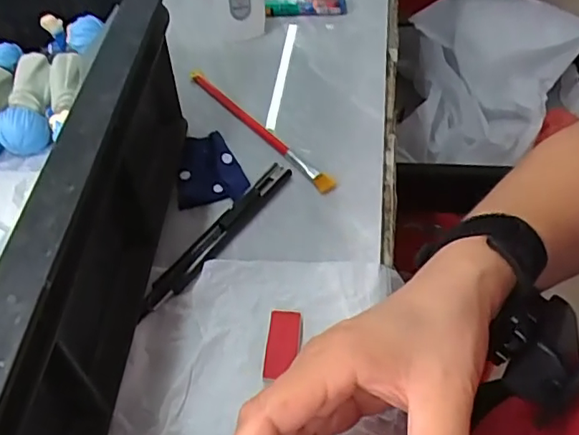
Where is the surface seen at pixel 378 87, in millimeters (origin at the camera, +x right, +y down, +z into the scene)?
(67, -97, 426)

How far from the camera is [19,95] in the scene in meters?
0.319

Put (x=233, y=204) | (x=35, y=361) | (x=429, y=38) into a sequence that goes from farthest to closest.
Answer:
(x=429, y=38) → (x=233, y=204) → (x=35, y=361)

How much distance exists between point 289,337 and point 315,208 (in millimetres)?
95

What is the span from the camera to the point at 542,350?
0.885 feet

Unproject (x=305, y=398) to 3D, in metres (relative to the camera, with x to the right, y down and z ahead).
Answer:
(0.006, 0.066, 0.208)

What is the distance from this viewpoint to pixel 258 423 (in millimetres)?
202

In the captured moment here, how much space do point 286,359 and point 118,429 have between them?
0.089 meters

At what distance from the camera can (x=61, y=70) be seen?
31.6 centimetres

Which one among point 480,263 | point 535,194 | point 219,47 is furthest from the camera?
point 219,47

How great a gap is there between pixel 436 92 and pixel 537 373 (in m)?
0.408

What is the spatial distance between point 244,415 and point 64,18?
0.863 feet

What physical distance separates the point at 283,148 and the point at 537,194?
0.545 ft

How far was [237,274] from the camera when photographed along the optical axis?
1.083 ft

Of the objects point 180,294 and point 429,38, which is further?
point 429,38

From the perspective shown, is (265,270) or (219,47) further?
(219,47)

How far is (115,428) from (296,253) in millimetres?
138

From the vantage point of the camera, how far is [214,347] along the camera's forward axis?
0.305 meters

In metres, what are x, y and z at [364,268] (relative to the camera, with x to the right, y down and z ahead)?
(0.045, 0.031, 0.340)

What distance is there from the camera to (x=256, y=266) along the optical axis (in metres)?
0.335

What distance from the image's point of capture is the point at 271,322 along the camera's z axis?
1.036 ft

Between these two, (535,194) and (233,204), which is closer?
(535,194)

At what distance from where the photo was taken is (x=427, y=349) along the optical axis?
8.79 inches
